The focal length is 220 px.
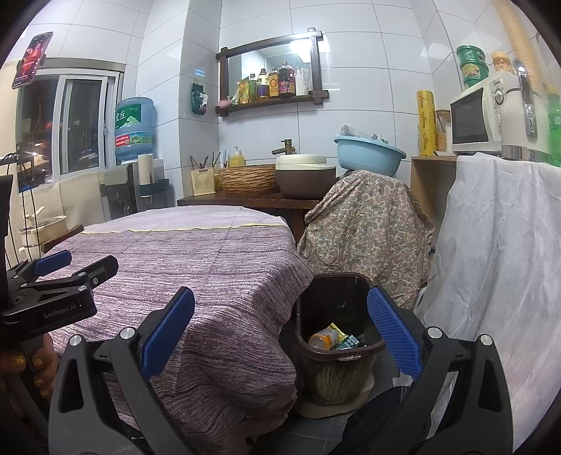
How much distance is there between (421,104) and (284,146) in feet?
2.842

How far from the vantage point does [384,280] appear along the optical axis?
84.1 cm

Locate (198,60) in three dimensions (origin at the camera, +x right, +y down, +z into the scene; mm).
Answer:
(-556, -1114, 1046)

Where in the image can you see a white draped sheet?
[498, 252]

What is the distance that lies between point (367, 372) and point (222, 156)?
4.839 feet

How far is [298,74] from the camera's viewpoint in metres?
1.053

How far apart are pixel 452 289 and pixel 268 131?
129.9 cm

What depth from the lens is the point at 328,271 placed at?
2.982 ft

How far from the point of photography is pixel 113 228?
587 mm

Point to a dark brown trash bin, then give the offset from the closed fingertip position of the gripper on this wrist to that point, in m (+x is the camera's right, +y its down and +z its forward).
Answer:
[335, 315], offset (0.175, 0.254, 0.517)

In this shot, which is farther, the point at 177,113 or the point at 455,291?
the point at 177,113

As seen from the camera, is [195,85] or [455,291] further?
[195,85]

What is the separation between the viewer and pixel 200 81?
112.2 centimetres

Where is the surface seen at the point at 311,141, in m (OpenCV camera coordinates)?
(0.185, -0.518, 1.238)

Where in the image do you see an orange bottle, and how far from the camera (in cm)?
[323,338], 49.8 cm

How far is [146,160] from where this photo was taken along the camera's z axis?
0.942m

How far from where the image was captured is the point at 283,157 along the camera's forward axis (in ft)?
2.819

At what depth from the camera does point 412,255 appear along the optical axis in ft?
2.559

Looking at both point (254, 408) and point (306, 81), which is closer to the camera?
point (254, 408)

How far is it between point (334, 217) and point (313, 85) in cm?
85.5
